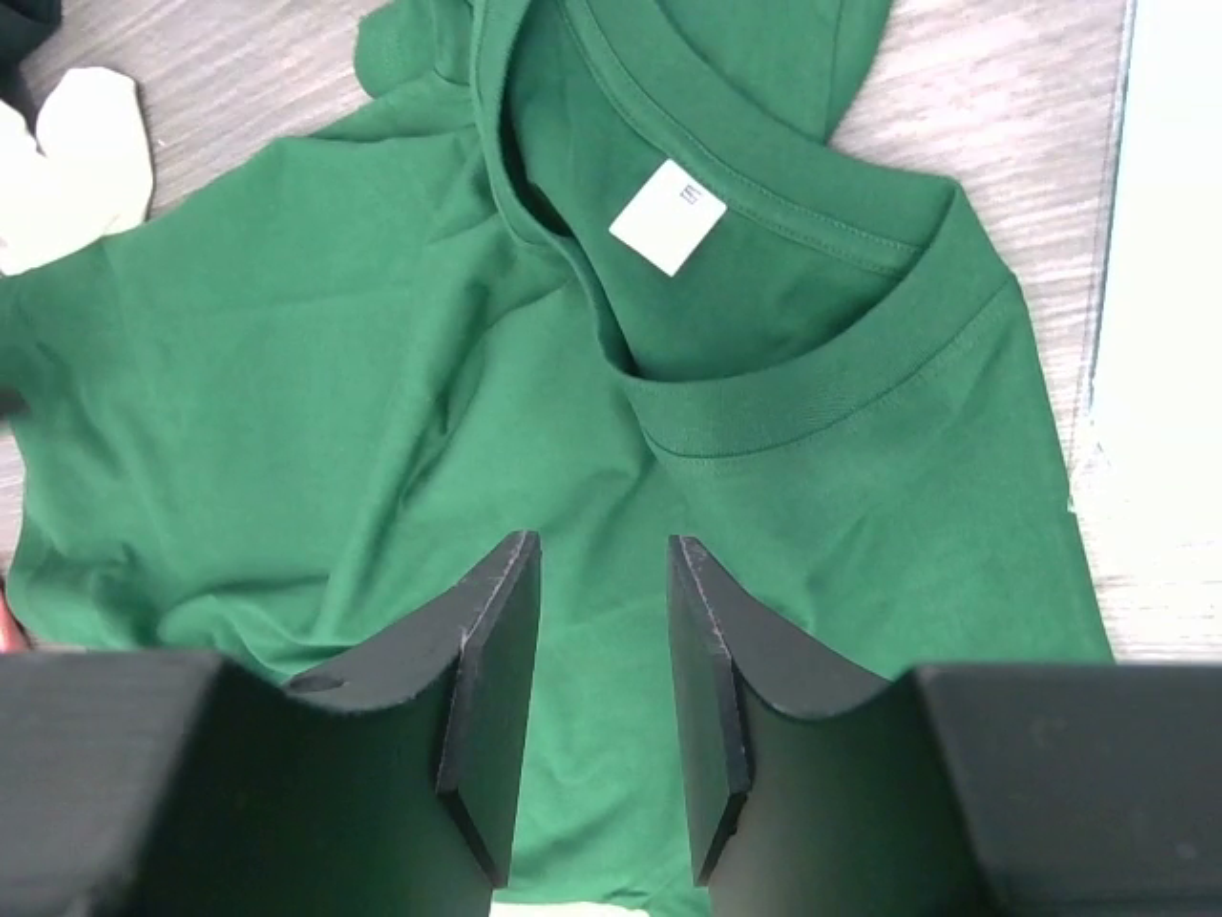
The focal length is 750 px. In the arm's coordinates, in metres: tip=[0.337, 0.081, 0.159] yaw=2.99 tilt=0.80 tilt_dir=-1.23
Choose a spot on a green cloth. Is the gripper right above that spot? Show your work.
Green cloth: at (443, 281)
Spot straight below the gripper: (743, 461)
Error right in the image ≈ -0.122 m
Error up in the image ≈ 0.058 m
Image right, in the arm's axes = (cos(yaw), sin(yaw)) = (cos(2.99), sin(2.99)) = (-0.989, 0.151)
Image up, in the arm's axes = (-sin(yaw), cos(yaw)) = (-0.151, -0.989)
Move = error right × image right + error up × image up = -0.122 × (-0.989, 0.151) + 0.058 × (-0.151, -0.989) = (0.112, -0.076) m
Target = tip + move = (0.337, 0.081) + (0.112, -0.076) = (0.449, 0.005) m
Length of the move = √(0.112² + (-0.076)²) = 0.135 m
Lined up (within 0.02 m)? 0.135 ≥ 0.02, so no
